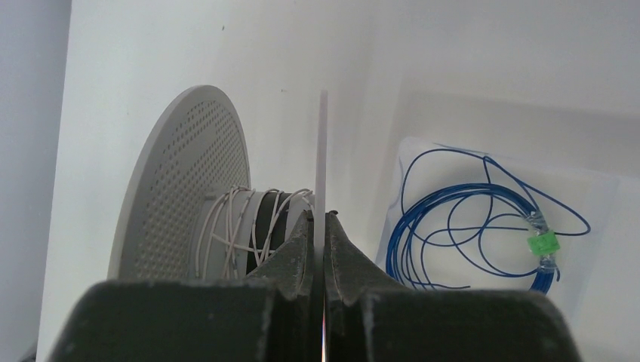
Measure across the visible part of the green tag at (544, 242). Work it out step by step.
True size: about 2.0 cm
Edges: (531, 248), (556, 239)
Apparent size = sqrt((556 - 531)^2 + (248 - 239)^2) = 27 px
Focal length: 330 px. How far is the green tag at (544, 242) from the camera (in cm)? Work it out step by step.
Depth = focal length * true size / apparent size = 330 * 2.0 / 27 = 24.4 cm
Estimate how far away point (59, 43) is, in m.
0.59
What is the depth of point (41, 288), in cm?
62.1
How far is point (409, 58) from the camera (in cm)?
31.7
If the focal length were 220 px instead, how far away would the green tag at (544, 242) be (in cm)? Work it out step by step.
Depth = focal length * true size / apparent size = 220 * 2.0 / 27 = 16.3 cm
